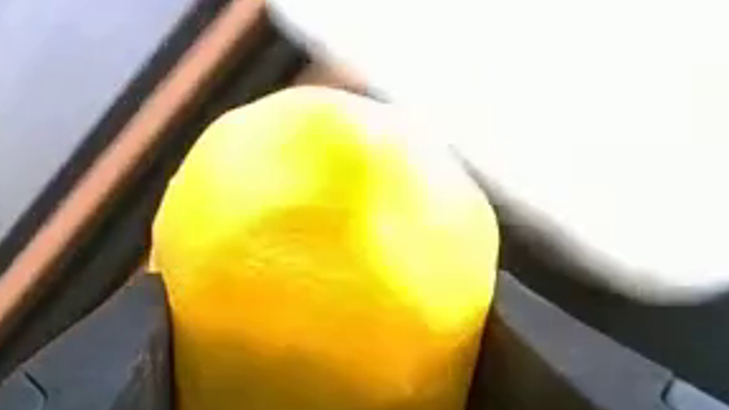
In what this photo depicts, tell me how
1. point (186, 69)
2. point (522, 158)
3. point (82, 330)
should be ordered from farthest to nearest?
point (186, 69) > point (522, 158) > point (82, 330)

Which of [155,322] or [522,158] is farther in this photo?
[522,158]

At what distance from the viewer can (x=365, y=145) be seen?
0.305 feet

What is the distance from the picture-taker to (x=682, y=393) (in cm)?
7.4

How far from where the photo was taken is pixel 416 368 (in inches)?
3.59

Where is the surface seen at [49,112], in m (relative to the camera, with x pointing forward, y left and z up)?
(1.247, 0.502, 0.147)

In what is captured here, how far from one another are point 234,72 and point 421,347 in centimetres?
19.3

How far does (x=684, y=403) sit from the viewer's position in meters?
0.074

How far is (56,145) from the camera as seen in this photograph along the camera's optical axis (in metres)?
1.236

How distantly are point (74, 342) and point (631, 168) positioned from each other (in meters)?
0.151

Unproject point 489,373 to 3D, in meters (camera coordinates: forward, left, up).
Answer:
(0.094, -0.013, -0.018)

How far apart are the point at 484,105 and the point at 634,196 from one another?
0.129 feet

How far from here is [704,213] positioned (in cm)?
19.8

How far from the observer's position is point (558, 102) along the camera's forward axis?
0.664 feet

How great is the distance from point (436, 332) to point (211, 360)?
0.082 feet

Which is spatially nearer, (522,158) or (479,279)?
(479,279)

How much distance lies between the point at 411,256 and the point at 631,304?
131mm

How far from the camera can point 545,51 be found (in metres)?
0.206

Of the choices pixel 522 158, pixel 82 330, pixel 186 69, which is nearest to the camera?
pixel 82 330

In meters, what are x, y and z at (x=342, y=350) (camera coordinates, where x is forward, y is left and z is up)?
(0.090, 0.003, -0.016)

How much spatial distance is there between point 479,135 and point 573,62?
0.030 m

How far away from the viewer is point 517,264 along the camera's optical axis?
0.678ft
